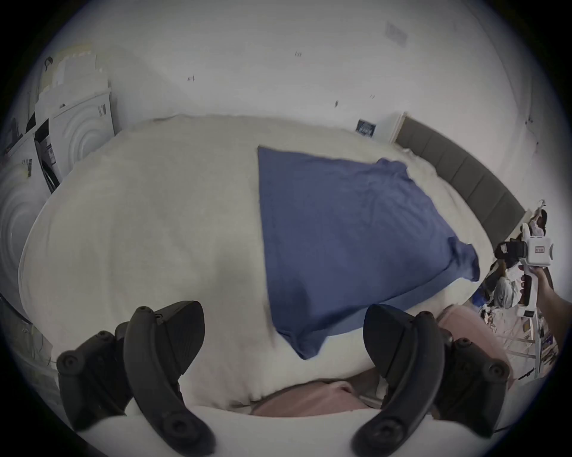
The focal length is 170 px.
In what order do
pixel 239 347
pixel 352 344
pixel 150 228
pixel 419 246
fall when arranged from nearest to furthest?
pixel 239 347 → pixel 352 344 → pixel 150 228 → pixel 419 246

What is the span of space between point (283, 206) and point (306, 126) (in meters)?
0.76

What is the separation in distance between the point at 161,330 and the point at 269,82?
3.946 feet

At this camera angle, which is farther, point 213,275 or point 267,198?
point 267,198

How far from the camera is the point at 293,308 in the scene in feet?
0.65

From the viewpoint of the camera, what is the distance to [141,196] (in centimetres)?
26.7

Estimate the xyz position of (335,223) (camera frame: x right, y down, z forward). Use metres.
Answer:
(0.093, -0.011, 0.312)

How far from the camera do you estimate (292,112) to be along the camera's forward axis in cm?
95.1

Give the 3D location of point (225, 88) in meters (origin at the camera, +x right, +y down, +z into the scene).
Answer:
(-0.374, -0.871, 0.757)

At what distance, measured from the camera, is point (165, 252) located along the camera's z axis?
207 millimetres

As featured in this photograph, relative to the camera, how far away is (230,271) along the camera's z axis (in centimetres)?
21.4

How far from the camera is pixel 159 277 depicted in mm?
181

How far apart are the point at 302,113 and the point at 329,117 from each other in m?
0.20

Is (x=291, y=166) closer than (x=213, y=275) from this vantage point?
No

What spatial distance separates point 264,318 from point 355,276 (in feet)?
0.49

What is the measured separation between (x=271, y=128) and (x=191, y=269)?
706 millimetres

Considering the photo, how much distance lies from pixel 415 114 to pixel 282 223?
1702 millimetres

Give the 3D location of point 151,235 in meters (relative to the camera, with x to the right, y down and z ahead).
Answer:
(-0.219, 0.010, 0.218)

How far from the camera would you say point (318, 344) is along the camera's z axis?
17.1 cm

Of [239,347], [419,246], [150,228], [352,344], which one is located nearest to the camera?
[239,347]

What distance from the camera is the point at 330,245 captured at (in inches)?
10.84

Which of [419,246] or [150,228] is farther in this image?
[419,246]

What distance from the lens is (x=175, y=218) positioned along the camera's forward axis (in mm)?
250
